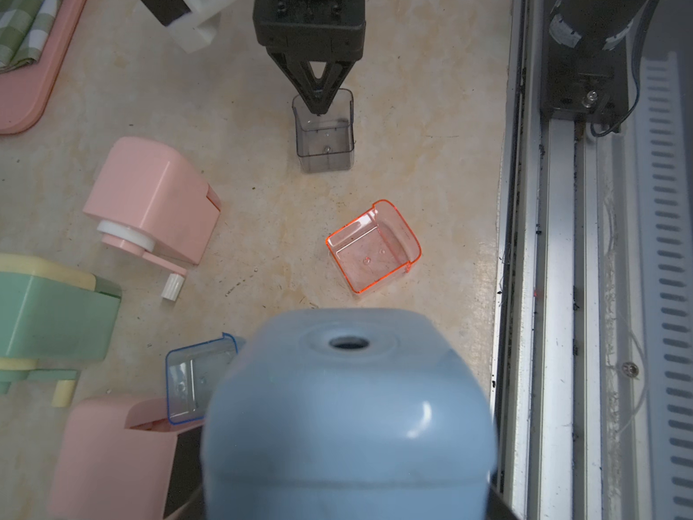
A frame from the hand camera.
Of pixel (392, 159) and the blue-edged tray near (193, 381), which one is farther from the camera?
pixel (392, 159)

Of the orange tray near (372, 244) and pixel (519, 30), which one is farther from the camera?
pixel (519, 30)

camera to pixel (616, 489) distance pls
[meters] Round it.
~0.19 meters

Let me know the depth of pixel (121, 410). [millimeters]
~173 millimeters

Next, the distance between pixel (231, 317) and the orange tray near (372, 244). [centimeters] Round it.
~13 centimeters

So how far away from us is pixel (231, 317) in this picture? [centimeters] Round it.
~24 centimeters

